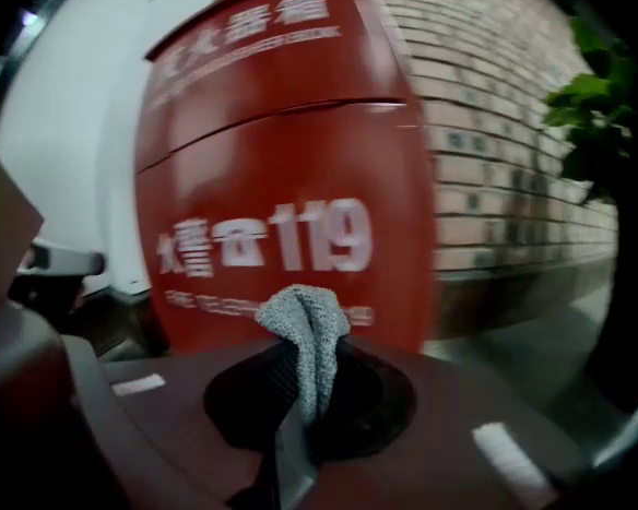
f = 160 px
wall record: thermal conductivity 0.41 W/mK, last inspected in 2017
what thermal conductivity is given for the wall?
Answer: it's given as 0.41 W/mK.
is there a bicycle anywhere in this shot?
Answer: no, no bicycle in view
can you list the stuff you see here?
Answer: a red fire extinguisher box, a grey cloth, a tiled wall and some green leaves.
is the camera less than 0.2 m away from the red fire extinguisher box @ (286,141)
Write 1 for yes and 0 for no.
Answer: 1
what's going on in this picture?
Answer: a grey cloth sits in front of a red fire extinguisher box with white writing on it, next to a tiled wall and some green leaves.
Please report the distance between the lens and the grey knitted cloth @ (307,327). Report lengths in meters. Just the number.
Answer: 0.093
